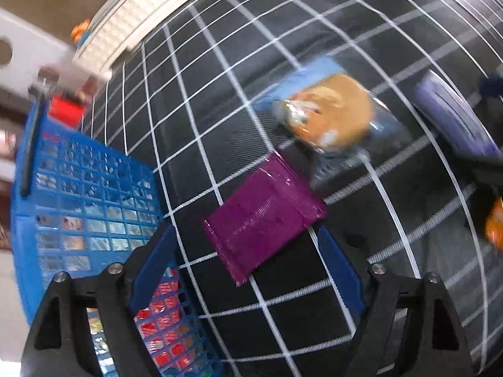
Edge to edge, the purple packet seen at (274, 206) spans 47 mm.
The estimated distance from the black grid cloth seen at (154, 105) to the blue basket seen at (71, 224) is 164 mm.
